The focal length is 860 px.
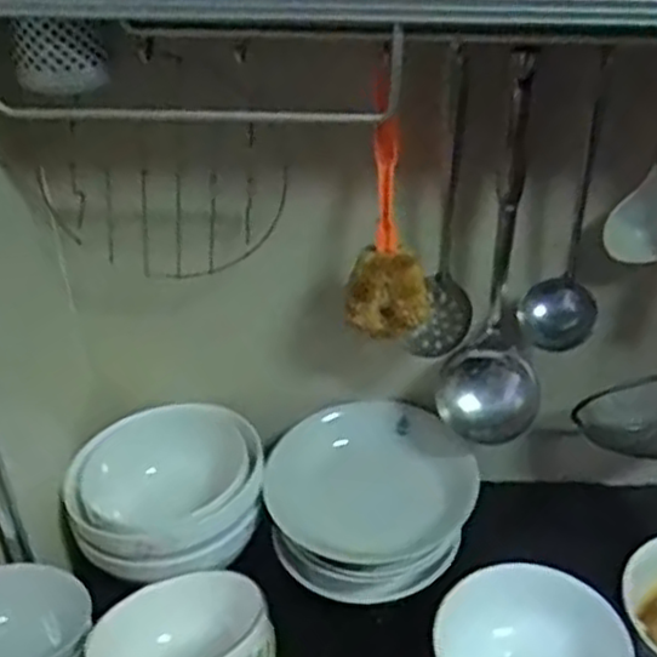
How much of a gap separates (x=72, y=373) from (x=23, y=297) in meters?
0.087

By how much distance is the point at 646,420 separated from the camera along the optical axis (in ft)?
2.631

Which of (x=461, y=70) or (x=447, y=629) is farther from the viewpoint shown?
(x=447, y=629)

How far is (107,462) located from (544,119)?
19.97 inches

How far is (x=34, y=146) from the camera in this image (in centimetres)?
65.7

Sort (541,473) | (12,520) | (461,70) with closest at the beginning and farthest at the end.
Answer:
(461,70) → (12,520) → (541,473)

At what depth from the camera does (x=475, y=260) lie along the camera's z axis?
2.440 ft

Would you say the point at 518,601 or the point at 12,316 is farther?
the point at 12,316

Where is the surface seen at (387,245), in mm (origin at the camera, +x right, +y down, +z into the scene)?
(48, -68, 698)

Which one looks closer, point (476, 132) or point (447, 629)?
point (476, 132)

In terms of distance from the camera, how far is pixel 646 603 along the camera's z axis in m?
0.795

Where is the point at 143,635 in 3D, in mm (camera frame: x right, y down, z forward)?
(-139, 231, 654)

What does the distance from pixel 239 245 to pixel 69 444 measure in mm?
285

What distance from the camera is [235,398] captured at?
858 millimetres

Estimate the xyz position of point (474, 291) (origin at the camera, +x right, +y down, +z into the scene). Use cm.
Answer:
(12.9, -3.3, 75.3)

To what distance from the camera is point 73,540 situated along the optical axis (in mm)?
799

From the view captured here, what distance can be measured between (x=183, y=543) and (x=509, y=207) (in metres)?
0.420

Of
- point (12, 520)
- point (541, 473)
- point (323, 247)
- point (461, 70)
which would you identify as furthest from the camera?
point (541, 473)

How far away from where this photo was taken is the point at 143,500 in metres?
0.819

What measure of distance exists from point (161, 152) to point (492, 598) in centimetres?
46.0

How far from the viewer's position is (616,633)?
68.8cm

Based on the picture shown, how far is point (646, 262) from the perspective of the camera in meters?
0.732

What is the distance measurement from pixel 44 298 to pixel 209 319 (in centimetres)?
15.2
